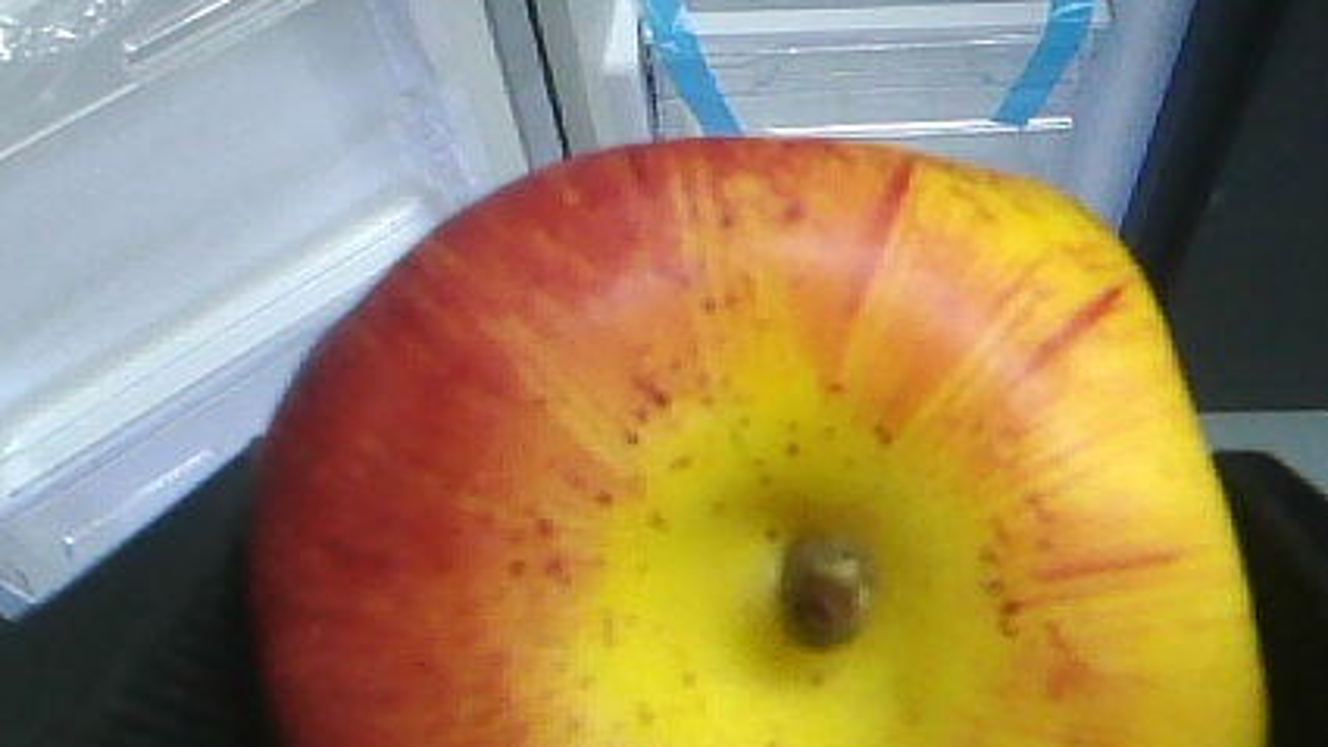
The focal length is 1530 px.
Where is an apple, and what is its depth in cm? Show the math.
Position in the image: (751, 586)
Opposite edges: (254, 554), (1235, 554)
Apparent span = 1235 − 254 = 981 px
Physical span ≈ 6.2 cm
Distance from the camera = focal length × physical span ÷ apparent span = 1530 × 6.2 ÷ 981 = 9.7 cm
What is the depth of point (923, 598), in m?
0.094
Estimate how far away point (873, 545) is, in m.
0.095
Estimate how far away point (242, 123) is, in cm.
70.3
